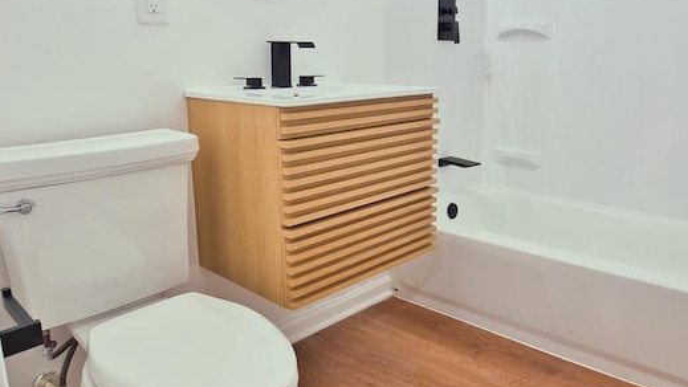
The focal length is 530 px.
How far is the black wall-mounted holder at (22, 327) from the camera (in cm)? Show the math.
Edge pixels: (6, 287), (19, 354)
Actual size ≈ 10.1 cm
Size in pixels = √((19 - 6)² + (354 - 287)²) = 68 px
Distance from the camera = focal length × actual size / size in pixels = 530 × 10.1 / 68 = 78.7 cm
